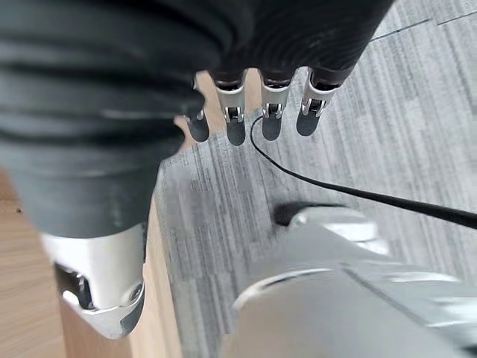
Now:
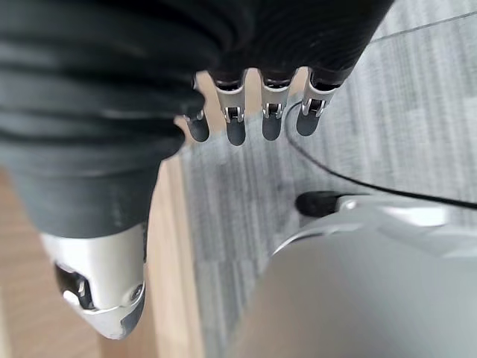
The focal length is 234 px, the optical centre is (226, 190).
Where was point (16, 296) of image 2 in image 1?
out of view
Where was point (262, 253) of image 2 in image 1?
[239, 263]
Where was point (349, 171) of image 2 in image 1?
[312, 177]
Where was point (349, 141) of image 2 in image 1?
[310, 150]
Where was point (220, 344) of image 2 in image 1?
out of view
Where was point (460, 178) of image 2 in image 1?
[410, 176]
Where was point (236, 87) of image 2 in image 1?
on the gripper
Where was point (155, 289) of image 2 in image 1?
hidden
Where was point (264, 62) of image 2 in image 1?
on the gripper
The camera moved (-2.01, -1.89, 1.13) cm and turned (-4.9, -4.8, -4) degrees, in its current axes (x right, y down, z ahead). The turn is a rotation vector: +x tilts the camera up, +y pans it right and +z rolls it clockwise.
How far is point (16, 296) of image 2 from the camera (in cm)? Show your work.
In image 1: out of view, so can't triangulate
Depth ≈ 34.9 cm
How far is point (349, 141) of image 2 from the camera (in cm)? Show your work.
In image 1: (310, 150)
Lens distortion: small
Corrected for the turn = (310, 150) rotated by (4.9, 4.8, 4) degrees = (338, 134)
Shift in x = 338 - 349 = -11 px
Pixels from centre = 338 - 226 = 112 px
Depth = (focal length · move right - pixels from centre · move ahead) / shift = (234 · (-2.01) - 112 · 1.13) / (-11) = (-470.34 - 126.56) / (-11) = -596.9 / (-11) = 54.3 cm
